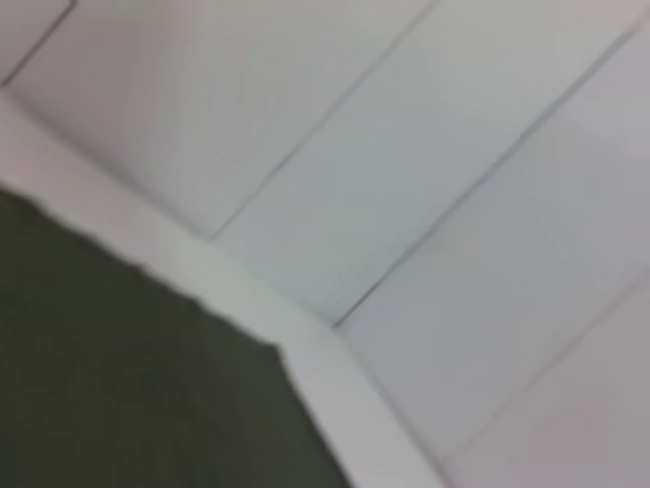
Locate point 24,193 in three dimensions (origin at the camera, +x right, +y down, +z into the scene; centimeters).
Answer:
(-28.6, -5.2, 61.0)

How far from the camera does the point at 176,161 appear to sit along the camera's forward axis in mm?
949

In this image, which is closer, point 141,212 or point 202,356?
point 202,356

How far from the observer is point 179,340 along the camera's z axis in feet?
2.03

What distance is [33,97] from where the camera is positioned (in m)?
0.83

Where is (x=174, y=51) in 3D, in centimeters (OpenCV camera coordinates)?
(-20.1, -27.4, 87.1)

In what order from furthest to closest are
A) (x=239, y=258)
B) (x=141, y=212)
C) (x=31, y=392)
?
(x=239, y=258) > (x=141, y=212) > (x=31, y=392)

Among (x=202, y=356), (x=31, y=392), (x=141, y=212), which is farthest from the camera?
(x=141, y=212)

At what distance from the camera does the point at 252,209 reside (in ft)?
3.43

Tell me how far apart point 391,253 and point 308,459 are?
0.65m

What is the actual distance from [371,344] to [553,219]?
406mm

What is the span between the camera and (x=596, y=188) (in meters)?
1.07

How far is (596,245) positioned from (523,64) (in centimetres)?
35.4

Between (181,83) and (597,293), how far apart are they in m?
0.71

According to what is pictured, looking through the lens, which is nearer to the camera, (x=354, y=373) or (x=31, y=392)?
(x=31, y=392)

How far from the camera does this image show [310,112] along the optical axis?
3.281 ft

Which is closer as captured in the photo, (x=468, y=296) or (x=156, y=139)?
(x=156, y=139)

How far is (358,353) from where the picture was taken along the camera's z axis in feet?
3.99

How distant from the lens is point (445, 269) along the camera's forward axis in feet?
3.88

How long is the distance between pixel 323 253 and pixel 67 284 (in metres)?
0.66

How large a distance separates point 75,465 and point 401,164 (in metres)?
0.86

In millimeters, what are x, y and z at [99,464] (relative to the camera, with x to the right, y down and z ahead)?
(-134, 133, 382)

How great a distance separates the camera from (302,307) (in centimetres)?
118.9
